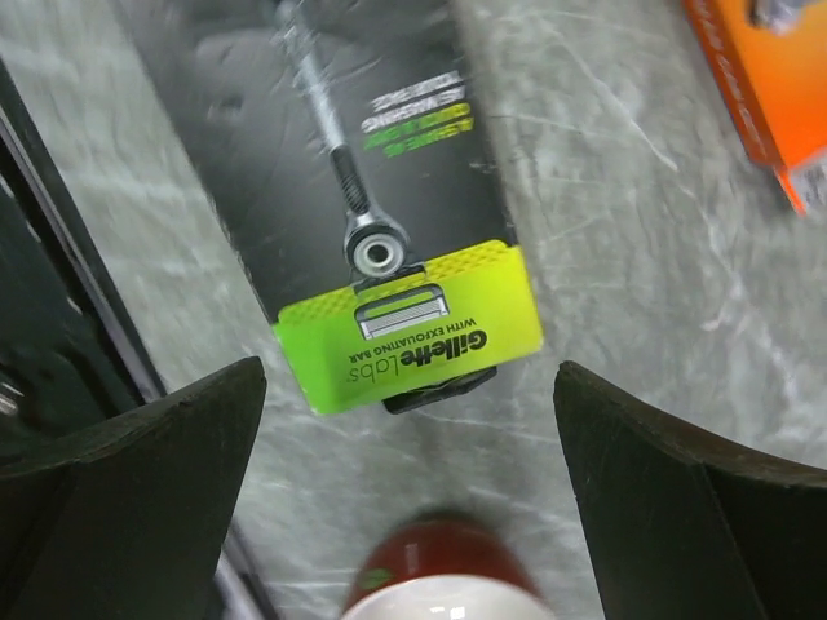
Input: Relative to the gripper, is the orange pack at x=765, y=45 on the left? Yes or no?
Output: no
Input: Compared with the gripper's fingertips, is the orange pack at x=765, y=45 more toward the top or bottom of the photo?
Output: top
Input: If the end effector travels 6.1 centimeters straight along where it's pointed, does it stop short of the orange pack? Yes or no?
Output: yes
